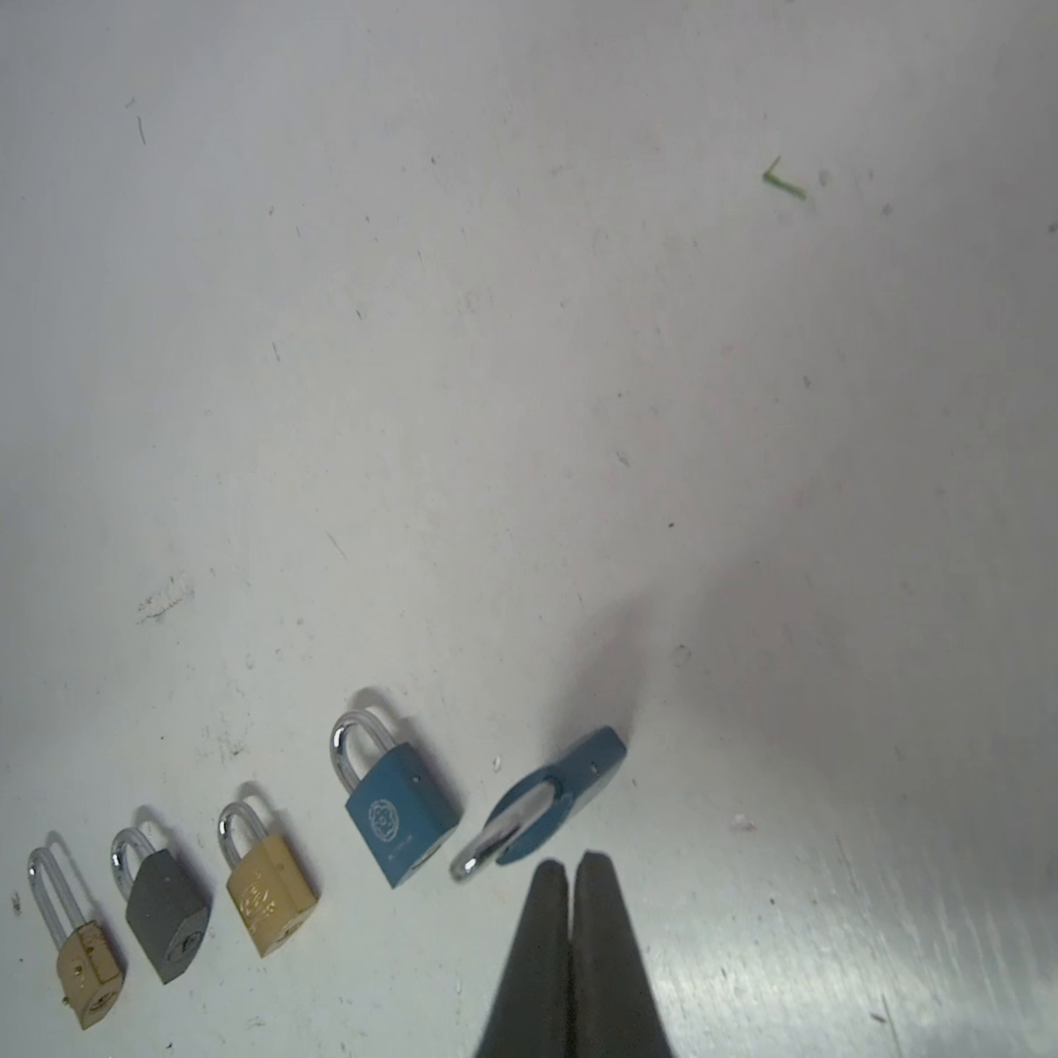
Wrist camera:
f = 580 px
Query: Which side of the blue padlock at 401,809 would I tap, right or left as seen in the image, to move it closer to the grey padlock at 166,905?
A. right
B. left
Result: A. right
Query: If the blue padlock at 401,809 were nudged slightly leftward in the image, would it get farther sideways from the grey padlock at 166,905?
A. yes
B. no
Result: B. no
